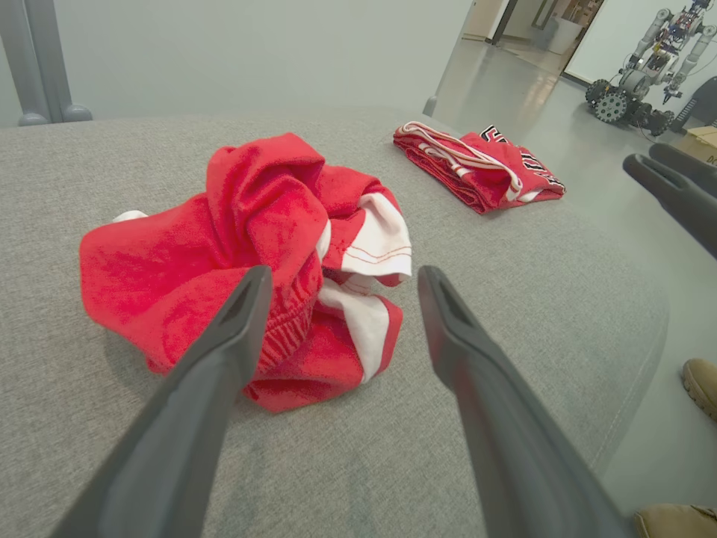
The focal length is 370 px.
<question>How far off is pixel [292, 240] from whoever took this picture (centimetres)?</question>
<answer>approx. 14.8 cm</answer>
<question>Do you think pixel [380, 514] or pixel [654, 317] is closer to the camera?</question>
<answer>pixel [380, 514]</answer>
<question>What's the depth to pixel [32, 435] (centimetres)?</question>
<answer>approx. 13.9 cm</answer>
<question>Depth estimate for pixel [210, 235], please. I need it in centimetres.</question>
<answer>approx. 15.8 cm</answer>
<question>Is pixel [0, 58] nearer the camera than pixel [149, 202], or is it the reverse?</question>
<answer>pixel [149, 202]</answer>
